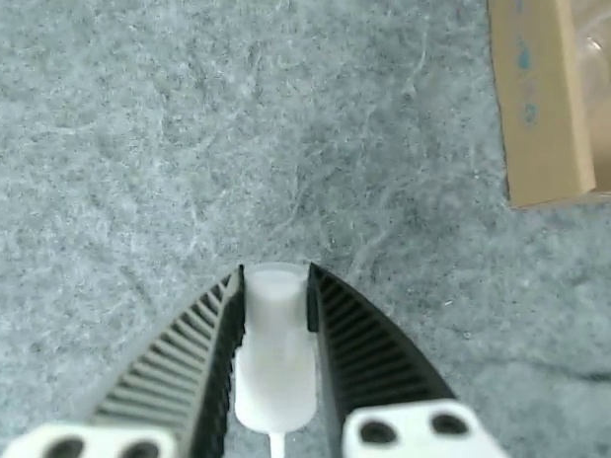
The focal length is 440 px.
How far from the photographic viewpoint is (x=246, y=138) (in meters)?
0.211

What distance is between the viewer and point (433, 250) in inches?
8.17

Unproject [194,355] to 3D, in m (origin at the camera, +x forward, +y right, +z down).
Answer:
(0.097, -0.024, 0.028)

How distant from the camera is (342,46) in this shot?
0.706 ft

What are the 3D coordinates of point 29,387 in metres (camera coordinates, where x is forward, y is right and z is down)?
(0.202, -0.126, 0.072)

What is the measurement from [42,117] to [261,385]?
0.169 m

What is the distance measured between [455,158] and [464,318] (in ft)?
0.244

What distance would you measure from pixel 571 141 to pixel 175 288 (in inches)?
6.83

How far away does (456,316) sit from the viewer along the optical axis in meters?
0.206

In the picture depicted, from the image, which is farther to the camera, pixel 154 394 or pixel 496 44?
pixel 496 44

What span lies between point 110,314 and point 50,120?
9.7cm

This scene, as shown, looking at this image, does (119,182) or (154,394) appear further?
(119,182)

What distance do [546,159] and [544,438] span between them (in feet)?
0.408

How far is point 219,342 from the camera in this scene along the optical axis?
103 millimetres

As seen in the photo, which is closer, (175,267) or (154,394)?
(154,394)

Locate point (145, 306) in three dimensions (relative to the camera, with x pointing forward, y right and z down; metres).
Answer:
(0.204, -0.073, 0.035)

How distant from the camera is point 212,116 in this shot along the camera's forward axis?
0.212m

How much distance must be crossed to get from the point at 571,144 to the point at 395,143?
0.071m

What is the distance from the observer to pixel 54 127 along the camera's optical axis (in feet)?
0.697

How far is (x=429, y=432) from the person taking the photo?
0.241ft

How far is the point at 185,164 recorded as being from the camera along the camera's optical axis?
209mm
